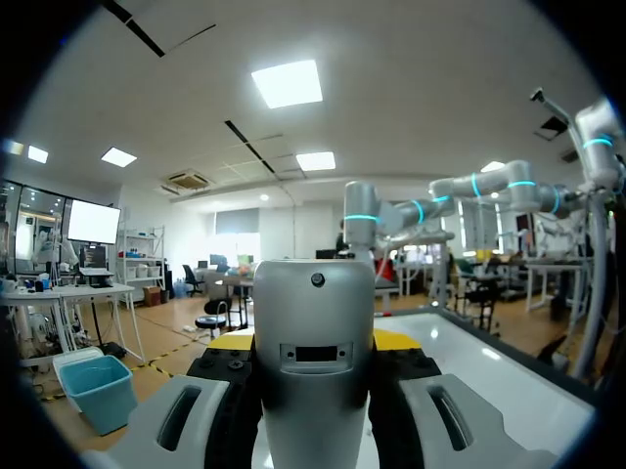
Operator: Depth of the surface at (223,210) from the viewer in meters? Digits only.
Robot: 5.29
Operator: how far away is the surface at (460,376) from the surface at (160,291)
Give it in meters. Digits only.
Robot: 4.81
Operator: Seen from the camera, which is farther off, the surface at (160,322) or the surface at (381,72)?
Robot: surface at (160,322)
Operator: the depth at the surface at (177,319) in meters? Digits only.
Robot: 2.61
